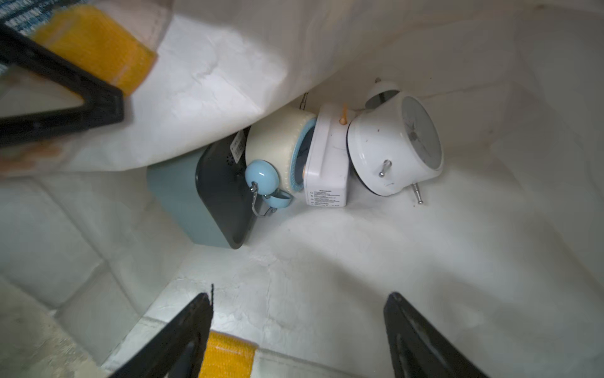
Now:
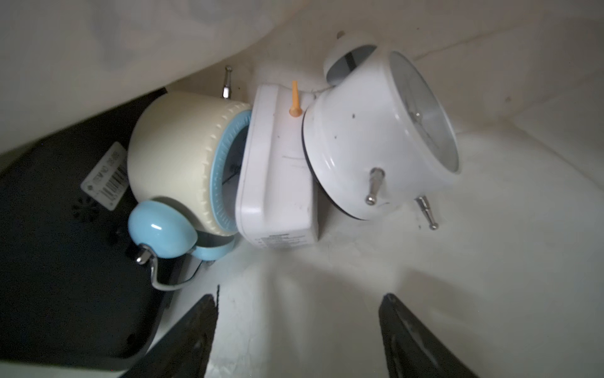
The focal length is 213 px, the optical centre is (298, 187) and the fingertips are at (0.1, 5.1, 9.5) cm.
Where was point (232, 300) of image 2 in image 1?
[288, 229]
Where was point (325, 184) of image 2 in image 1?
[356, 166]
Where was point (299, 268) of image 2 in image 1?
[332, 217]
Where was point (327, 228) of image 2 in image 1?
[351, 200]
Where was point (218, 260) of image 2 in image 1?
[279, 209]
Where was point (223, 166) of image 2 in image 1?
[299, 148]
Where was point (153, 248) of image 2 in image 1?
[258, 185]
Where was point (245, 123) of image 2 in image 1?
[313, 125]
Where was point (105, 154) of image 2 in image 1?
[237, 133]
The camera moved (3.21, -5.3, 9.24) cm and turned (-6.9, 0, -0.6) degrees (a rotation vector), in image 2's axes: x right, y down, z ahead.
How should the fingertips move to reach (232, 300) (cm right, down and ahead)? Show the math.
In image 1: (288, 229)
Lens distortion: small
Corrected for the turn = (288, 229) rotated by (6.9, 0, 0.6) degrees = (288, 203)
Parallax in y = 203 - 300 = -97 px
Pixels from centre = 203 - 187 = 16 px
Depth = (focal length · move down - pixels from centre · move ahead) / parallax = (213 · (-5.3) - 16 · 9.24) / (-97) = (-1128.9 - 147.84) / (-97) = -1276.74 / (-97) = 13.2 cm
Right of the camera ≈ -4.1 cm
Down from the camera ≈ 6.5 cm
Offset = (right, down, depth) - fingertips = (-4.1, 6.5, 13.2) - (0.1, 5.1, 9.5) = (-4.2, 1.4, 3.7) cm
Is that point where the fingertips would close? no
